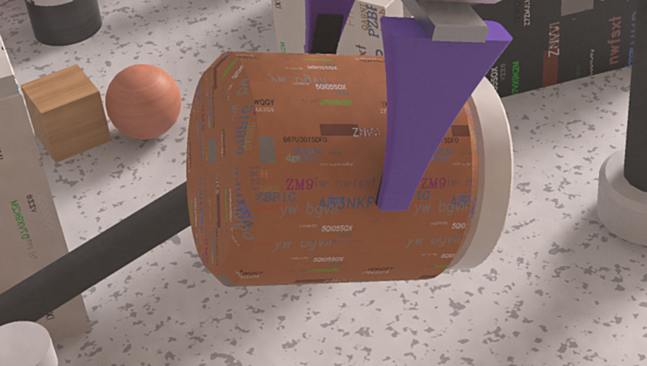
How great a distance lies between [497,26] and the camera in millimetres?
399

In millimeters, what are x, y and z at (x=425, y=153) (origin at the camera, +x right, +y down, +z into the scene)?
(34, -10, 415)

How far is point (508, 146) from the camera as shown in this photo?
0.457 metres

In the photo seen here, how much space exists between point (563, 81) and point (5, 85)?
44.7cm

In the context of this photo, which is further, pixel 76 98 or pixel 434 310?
pixel 76 98

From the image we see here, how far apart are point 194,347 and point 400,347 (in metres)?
0.127

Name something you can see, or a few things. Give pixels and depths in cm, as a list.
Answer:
- block (66, 113): 90.3 cm
- jar (322, 174): 42.7 cm

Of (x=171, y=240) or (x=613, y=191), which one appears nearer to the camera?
(x=613, y=191)

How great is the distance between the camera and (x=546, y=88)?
937 mm

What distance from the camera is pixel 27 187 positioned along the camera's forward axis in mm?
699

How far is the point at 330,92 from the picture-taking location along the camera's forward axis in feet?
1.437

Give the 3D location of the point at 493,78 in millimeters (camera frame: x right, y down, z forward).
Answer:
(127, -79, 918)

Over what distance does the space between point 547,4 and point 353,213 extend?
502mm

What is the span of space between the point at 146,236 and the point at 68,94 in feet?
0.947

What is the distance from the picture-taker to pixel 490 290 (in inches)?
30.41

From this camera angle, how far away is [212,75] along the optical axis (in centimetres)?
45.5

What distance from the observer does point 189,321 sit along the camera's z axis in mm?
776

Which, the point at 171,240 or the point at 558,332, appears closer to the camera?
the point at 558,332
